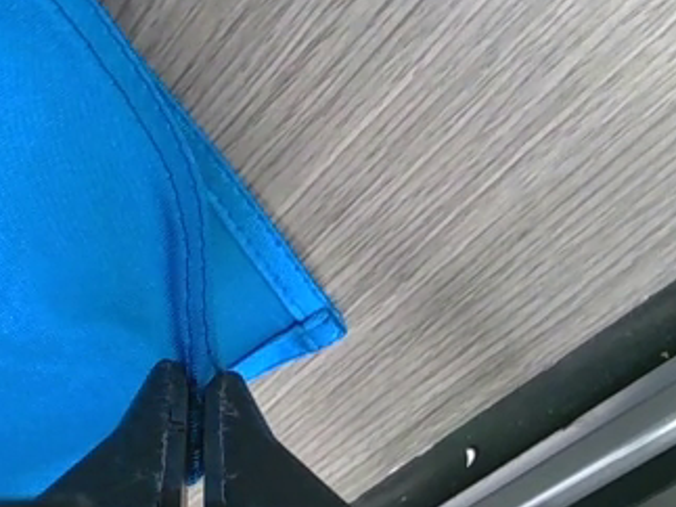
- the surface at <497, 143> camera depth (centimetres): 17.2
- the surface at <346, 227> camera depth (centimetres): 17.9
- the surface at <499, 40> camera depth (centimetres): 15.8
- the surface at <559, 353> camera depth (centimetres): 21.1
